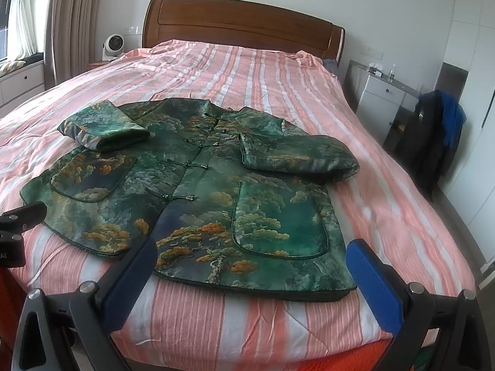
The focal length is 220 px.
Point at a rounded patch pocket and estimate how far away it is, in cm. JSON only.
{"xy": [276, 220], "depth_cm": 32.8}
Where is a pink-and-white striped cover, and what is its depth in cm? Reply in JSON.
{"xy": [230, 336], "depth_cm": 21.2}
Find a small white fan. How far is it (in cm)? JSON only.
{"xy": [114, 43], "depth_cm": 162.1}
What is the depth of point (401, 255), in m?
0.34
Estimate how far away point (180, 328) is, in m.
0.20
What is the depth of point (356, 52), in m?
1.78
